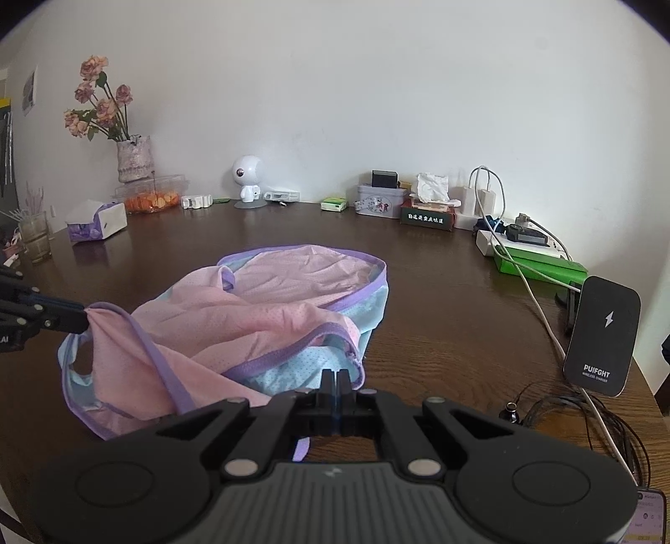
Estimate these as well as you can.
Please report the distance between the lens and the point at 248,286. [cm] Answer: Approximately 35.2 centimeters
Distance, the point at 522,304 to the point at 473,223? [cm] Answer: Approximately 29.6 centimeters
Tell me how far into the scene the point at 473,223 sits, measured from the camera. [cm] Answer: Approximately 56.7 centimeters
